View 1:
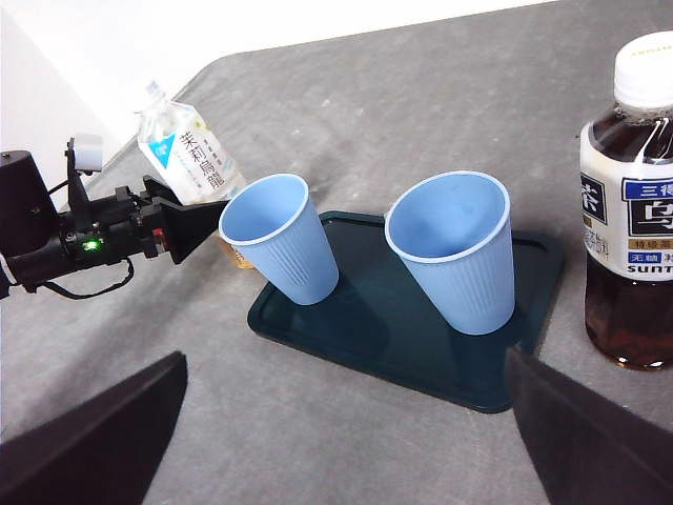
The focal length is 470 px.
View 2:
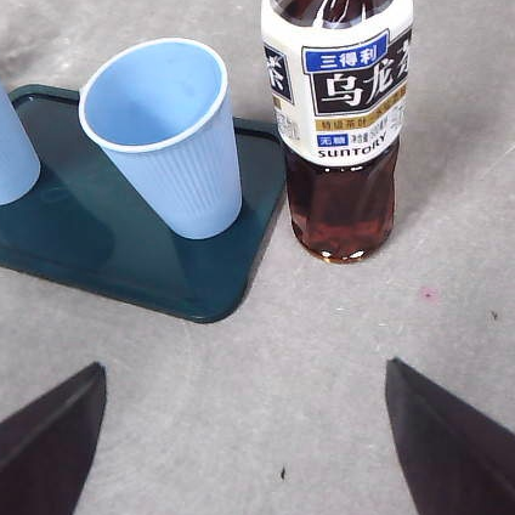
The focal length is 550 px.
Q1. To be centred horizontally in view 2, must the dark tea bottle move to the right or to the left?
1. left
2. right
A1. 1

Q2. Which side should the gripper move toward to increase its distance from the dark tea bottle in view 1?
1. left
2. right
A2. 1

